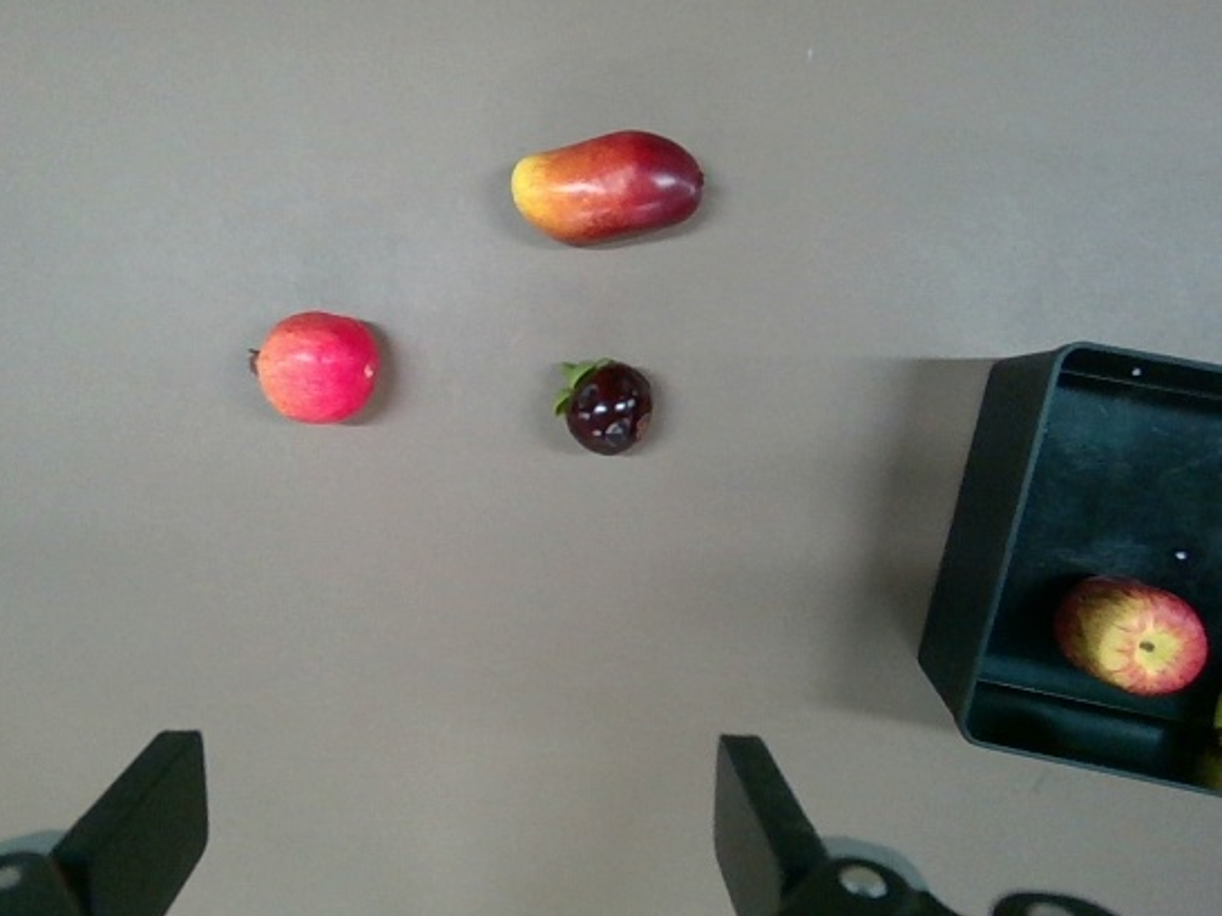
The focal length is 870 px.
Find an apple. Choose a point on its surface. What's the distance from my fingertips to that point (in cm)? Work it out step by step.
Where the fingertips would meet: pixel (459, 779), depth ≈ 16.4 cm
Apple: pixel (1129, 635), depth ≈ 52.5 cm
Forward = object depth - fingertip depth = 52.5 - 16.4 = 36.1 cm
Right of the fingertips ≈ 38.7 cm
Down from the fingertips ≈ 5.0 cm
Total distance = √(forward² + right² + down²) = √(36.1² + 38.7² + 5.0²) = 53.2 cm
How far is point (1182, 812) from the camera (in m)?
0.605
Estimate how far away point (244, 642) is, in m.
0.662
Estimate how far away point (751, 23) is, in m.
0.569
